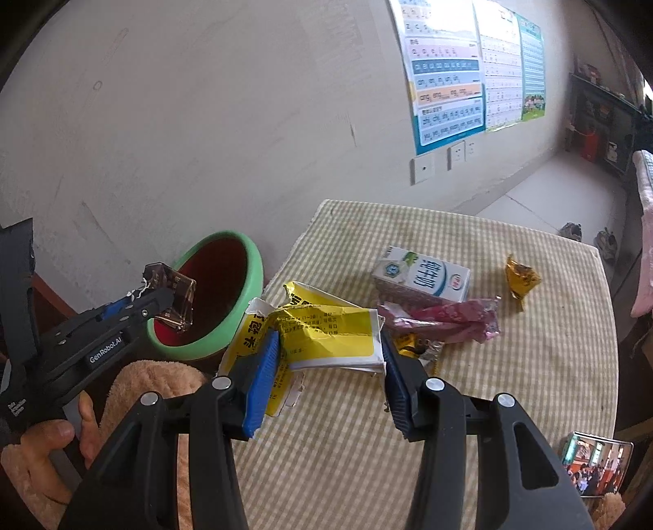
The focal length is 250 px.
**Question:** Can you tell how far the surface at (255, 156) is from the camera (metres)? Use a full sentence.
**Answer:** The surface at (255, 156) lies at roughly 0.46 m from the camera.

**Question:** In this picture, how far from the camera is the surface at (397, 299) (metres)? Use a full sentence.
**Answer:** From the viewpoint of this photo, the surface at (397, 299) is 0.29 m away.

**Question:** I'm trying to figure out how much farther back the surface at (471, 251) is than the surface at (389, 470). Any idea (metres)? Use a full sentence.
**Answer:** The offset in depth of the surface at (471, 251) relative to the surface at (389, 470) is 0.14 m.

